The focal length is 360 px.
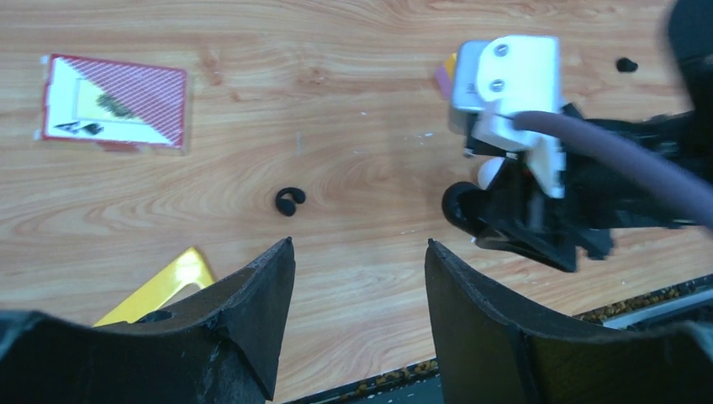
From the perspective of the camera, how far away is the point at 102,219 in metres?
0.269

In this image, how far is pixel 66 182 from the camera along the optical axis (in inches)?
10.47

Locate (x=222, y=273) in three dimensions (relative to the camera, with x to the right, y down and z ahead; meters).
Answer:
(-0.112, 0.054, 0.289)

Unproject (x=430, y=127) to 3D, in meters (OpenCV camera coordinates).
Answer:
(0.068, -0.079, 0.369)

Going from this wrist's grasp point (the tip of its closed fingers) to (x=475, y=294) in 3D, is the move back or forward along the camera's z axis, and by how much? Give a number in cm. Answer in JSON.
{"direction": "back", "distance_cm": 5.6}

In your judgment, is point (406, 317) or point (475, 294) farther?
point (406, 317)

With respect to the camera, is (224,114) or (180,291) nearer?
(180,291)

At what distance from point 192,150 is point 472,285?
0.269 meters

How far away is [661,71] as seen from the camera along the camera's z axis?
1.628 ft

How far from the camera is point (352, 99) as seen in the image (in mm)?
347

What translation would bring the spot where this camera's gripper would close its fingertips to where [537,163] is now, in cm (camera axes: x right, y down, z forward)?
(9.2, -3.9, 3.9)

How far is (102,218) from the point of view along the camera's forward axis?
26.9 centimetres

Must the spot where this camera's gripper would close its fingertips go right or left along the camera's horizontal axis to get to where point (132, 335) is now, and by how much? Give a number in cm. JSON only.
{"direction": "left", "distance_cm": 2.5}

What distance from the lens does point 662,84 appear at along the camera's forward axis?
1.615 feet

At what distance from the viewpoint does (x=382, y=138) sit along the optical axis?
0.350 metres

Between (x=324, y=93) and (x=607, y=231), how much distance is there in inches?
9.89

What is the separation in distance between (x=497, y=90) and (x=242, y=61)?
24.3 cm

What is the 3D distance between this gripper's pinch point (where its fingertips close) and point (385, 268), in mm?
188

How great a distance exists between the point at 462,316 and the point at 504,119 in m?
0.095

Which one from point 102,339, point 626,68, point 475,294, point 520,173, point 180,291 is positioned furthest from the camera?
point 626,68

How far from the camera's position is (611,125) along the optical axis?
192 millimetres

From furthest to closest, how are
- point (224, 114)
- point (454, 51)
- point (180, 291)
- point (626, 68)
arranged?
point (626, 68)
point (454, 51)
point (224, 114)
point (180, 291)

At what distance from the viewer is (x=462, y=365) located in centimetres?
9.7

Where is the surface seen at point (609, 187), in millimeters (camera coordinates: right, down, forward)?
(124, -9, 182)

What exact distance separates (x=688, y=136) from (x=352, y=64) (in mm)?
270

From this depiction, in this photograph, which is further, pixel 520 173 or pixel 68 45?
pixel 68 45

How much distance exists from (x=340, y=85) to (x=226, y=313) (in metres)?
0.302
